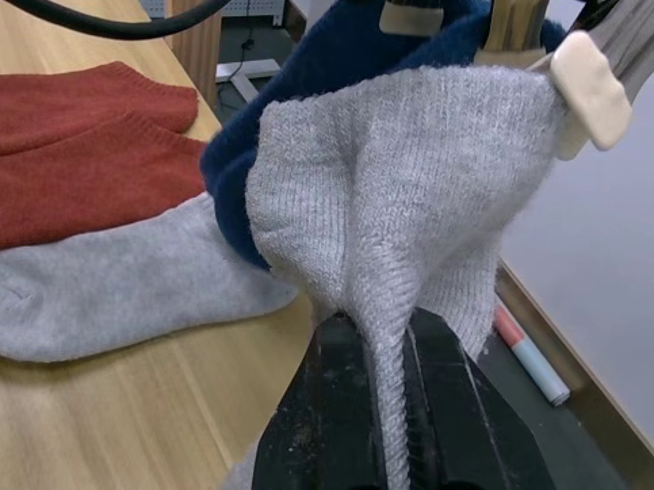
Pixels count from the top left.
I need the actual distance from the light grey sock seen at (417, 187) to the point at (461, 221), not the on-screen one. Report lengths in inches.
0.4in
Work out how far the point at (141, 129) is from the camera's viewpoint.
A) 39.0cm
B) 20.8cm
A) 39.0cm
